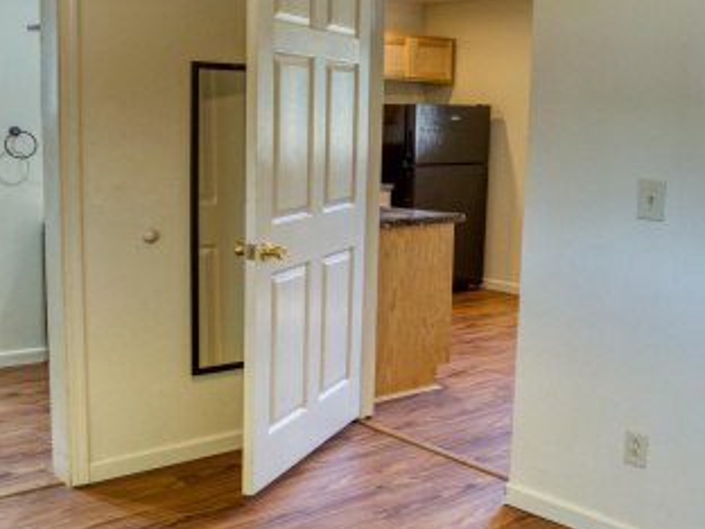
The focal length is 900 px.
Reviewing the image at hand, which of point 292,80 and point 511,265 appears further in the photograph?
point 511,265

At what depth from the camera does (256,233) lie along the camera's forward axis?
9.57 feet

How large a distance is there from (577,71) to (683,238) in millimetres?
616

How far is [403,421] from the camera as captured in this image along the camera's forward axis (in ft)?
13.4

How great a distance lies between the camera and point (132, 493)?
3233 mm

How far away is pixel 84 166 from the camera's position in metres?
3.13

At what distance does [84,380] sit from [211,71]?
124 cm

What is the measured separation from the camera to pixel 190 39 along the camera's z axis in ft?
10.9

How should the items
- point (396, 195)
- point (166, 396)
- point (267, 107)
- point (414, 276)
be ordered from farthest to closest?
point (396, 195), point (414, 276), point (166, 396), point (267, 107)

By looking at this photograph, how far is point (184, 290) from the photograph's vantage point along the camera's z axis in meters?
3.46

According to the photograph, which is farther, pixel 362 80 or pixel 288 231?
pixel 362 80

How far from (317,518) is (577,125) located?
1550mm

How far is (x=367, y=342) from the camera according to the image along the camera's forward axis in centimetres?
403

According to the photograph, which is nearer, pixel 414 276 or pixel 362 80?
pixel 362 80

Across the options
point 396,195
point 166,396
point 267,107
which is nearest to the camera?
point 267,107

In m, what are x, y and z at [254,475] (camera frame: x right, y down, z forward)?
(-0.34, 0.72, 3.12)

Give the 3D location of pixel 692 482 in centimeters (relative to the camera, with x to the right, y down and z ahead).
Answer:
(100, 64, 275)

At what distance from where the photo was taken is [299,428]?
11.2 feet

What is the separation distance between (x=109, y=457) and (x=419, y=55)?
4.86 meters

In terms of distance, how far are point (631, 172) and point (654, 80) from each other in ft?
0.92

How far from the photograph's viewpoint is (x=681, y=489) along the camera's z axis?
2.78m

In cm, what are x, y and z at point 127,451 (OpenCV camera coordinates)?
(-85, 70, 340)

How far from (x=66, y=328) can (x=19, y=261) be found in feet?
6.06
